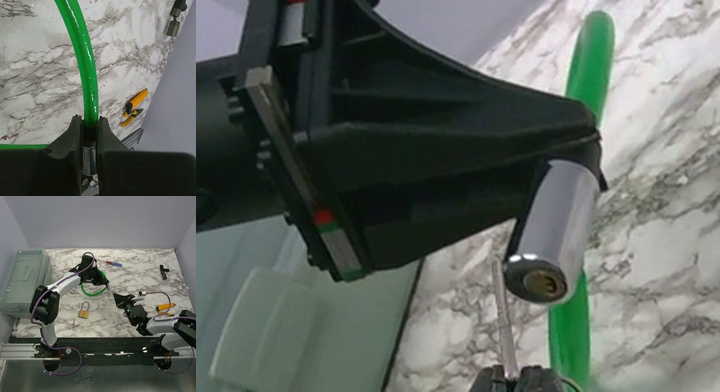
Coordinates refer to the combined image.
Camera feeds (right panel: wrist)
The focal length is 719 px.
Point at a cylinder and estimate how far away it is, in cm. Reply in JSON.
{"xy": [551, 232], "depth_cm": 19.9}
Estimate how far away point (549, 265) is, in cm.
19.3
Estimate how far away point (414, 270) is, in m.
0.640
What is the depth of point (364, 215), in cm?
23.1
